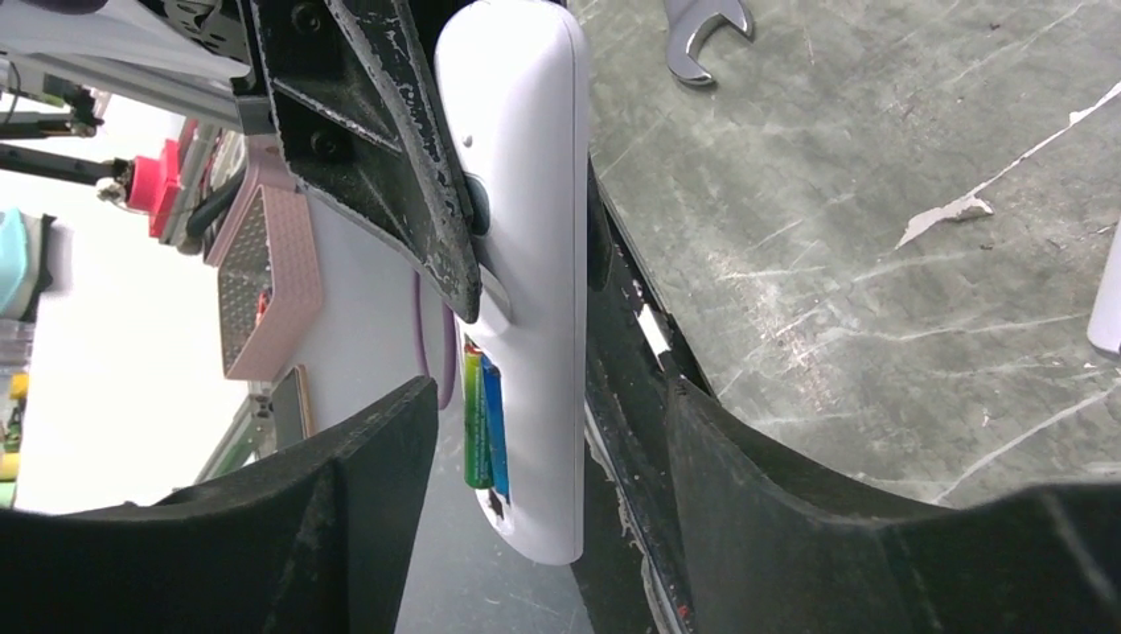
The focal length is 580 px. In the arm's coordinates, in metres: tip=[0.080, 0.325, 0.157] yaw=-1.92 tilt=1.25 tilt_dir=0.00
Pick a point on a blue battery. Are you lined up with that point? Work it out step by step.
Blue battery: pixel (492, 377)
Going straight down, the gripper lands at: (548, 386)
Gap right in the picture ≈ 0.001 m
Gap up in the picture ≈ 0.000 m
Picture right, in the arm's axes = (cos(yaw), sin(yaw)) = (cos(-1.92), sin(-1.92)) = (-0.342, -0.940)
Picture up, in the arm's axes = (-sin(yaw), cos(yaw)) = (0.940, -0.342)
Move = gap right × picture right + gap up × picture up = 0.001 × (-0.342, -0.940) + 0.000 × (0.940, -0.342) = (0.000, -0.001) m
Goal = tip + move = (0.080, 0.325) + (0.000, -0.001) = (0.080, 0.324) m
Length of the move = √(0.000² + (-0.001)²) = 0.001 m
Lined up (within 0.02 m)? 0.001 < 0.02, so yes
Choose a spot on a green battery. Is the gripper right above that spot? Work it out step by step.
Green battery: pixel (476, 436)
Going straight down, the gripper lands at: (548, 386)
Gap right in the picture ≈ -0.017 m
Gap up in the picture ≈ -0.012 m
Picture right, in the arm's axes = (cos(yaw), sin(yaw)) = (cos(-1.92), sin(-1.92)) = (-0.342, -0.940)
Picture up, in the arm's axes = (-sin(yaw), cos(yaw)) = (0.940, -0.342)
Move = gap right × picture right + gap up × picture up = -0.017 × (-0.342, -0.940) + (-0.012) × (0.940, -0.342) = (-0.005, 0.020) m
Goal = tip + move = (0.080, 0.325) + (-0.005, 0.020) = (0.075, 0.345) m
Length of the move = √((-0.005)² + 0.020²) = 0.021 m
Lined up (within 0.02 m)? 0.021 ≥ 0.02, so no
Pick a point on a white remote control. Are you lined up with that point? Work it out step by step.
White remote control: pixel (512, 46)
Going straight down, the gripper lands at: (548, 386)
Gap right in the picture ≈ 0.043 m, ignoring height (the point only appears left of the landing spot because of the viewpoint)
Gap up in the picture ≈ 0.051 m
Picture right, in the arm's axes = (cos(yaw), sin(yaw)) = (cos(-1.92), sin(-1.92)) = (-0.342, -0.940)
Picture up, in the arm's axes = (-sin(yaw), cos(yaw)) = (0.940, -0.342)
Move = gap right × picture right + gap up × picture up = 0.043 × (-0.342, -0.940) + 0.051 × (0.940, -0.342) = (0.033, -0.058) m
Goal = tip + move = (0.080, 0.325) + (0.033, -0.058) = (0.113, 0.267) m
Length of the move = √(0.033² + (-0.058)²) = 0.067 m
Lined up (within 0.02 m)? 0.067 ≥ 0.02, so no
